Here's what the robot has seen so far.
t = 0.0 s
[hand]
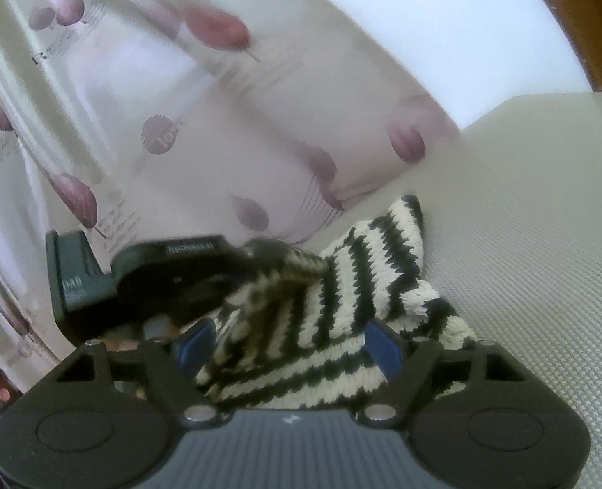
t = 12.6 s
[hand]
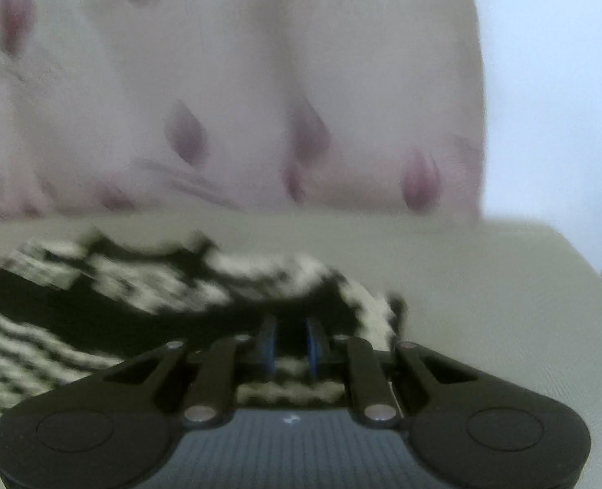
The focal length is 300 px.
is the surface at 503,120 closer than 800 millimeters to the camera yes
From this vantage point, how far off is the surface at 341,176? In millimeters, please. roughly 357 millimeters
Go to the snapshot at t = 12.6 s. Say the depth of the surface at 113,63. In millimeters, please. roughly 293 millimeters
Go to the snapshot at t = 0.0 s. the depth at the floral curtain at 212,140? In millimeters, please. roughly 512 millimeters
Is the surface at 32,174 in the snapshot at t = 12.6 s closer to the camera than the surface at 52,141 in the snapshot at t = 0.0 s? yes
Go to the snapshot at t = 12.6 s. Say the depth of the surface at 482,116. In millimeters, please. roughly 310 millimeters
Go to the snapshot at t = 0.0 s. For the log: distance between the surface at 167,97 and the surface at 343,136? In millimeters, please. roughly 329 millimeters
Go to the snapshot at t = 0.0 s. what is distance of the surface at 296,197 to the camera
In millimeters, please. roughly 548 millimeters
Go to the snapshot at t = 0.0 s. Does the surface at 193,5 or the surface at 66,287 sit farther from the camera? the surface at 193,5
